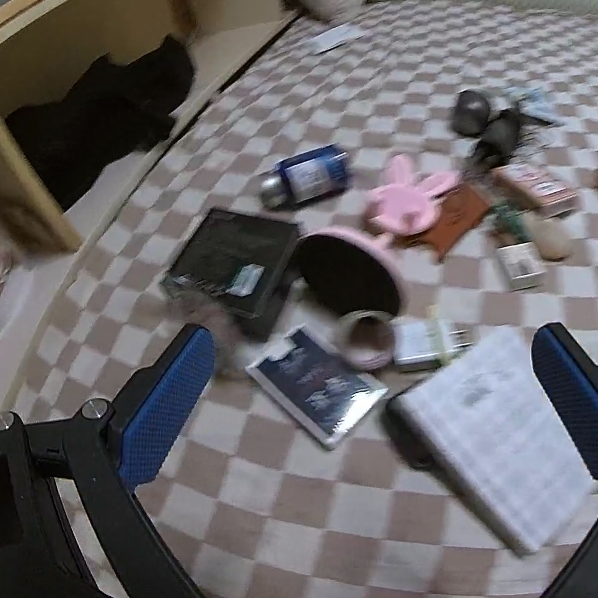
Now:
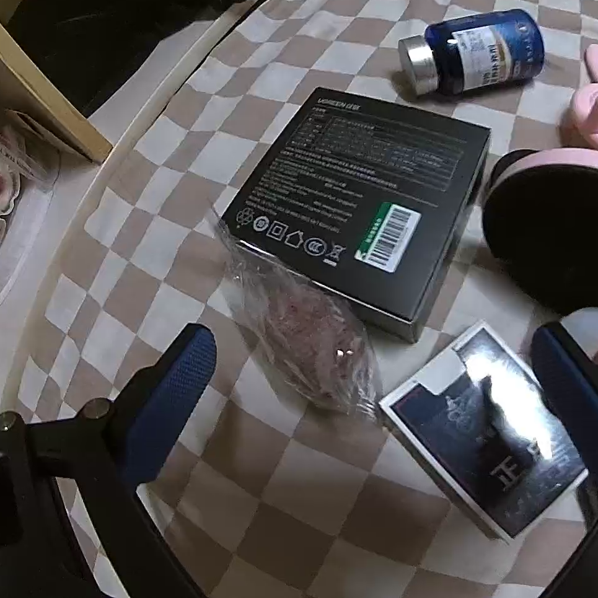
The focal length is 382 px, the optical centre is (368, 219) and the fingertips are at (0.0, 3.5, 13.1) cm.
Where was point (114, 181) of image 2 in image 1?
[85, 265]
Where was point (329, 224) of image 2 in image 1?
[217, 276]
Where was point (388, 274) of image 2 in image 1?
[242, 298]
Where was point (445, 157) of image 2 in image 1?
[275, 239]
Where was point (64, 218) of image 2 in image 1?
[48, 289]
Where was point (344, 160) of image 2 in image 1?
[224, 245]
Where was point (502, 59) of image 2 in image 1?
[322, 179]
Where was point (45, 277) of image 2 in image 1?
[36, 329]
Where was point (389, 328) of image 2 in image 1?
[254, 331]
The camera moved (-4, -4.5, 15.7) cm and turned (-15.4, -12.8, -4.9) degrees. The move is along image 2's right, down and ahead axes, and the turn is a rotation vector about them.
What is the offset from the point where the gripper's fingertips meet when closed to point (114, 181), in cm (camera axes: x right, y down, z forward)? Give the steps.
Same point in image 1: (85, 265)
Lens distortion: too large to triangulate
Estimated depth ≈ 24.9 cm
Right of the camera ≈ -19.9 cm
Down from the camera ≈ -3.0 cm
Offset = (right, down, depth) - fingertips = (-19.9, -3.0, 24.9) - (0.0, 3.5, 13.1) = (-19.9, -6.5, 11.8) cm
Between the fingers? no
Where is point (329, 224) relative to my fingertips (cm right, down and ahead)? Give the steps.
Same point in image 1: (217, 276)
Lens distortion: too large to triangulate
Estimated depth ≈ 15.8 cm
Right of the camera = (x - centre x) * depth / focal length = (329 - 368) * 15.8 / 382 = -1.6 cm
Down from the camera = (y - centre y) * depth / focal length = (224 - 219) * 15.8 / 382 = 0.2 cm
Offset = (right, down, depth) - fingertips = (-1.6, 0.2, 15.8) - (0.0, 3.5, 13.1) = (-1.6, -3.3, 2.7) cm
Between the fingers? no
